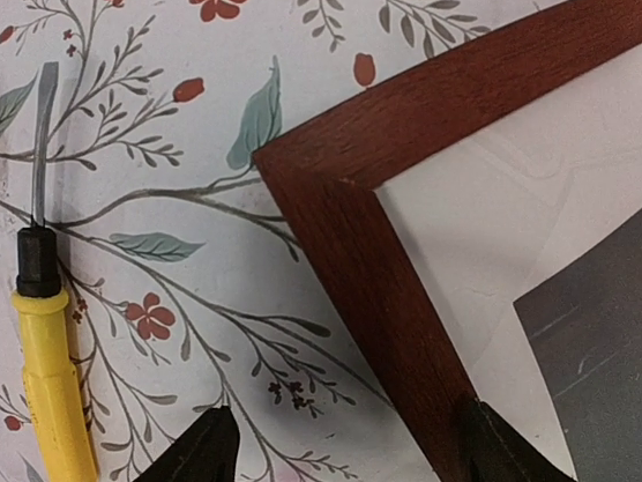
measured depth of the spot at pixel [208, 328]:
10.9 centimetres
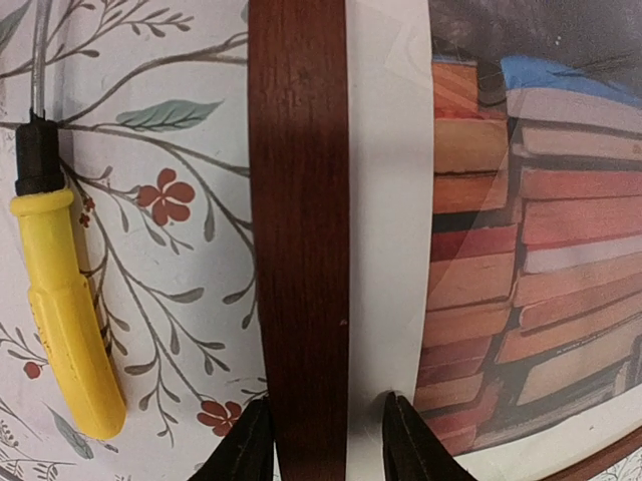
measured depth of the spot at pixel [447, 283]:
8.6 centimetres
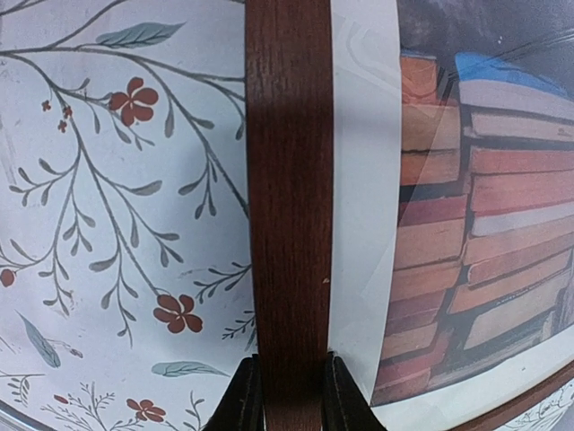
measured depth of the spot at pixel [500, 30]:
8.9 centimetres
